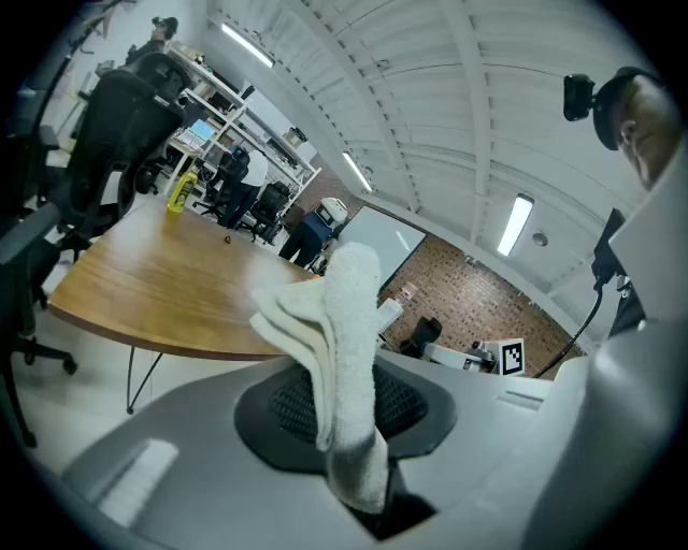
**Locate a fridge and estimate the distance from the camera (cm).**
No fridge in this image.

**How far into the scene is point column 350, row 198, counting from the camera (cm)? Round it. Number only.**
497

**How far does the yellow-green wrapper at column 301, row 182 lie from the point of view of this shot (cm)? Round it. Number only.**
No yellow-green wrapper visible.

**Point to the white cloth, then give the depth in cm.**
column 344, row 356, 8 cm

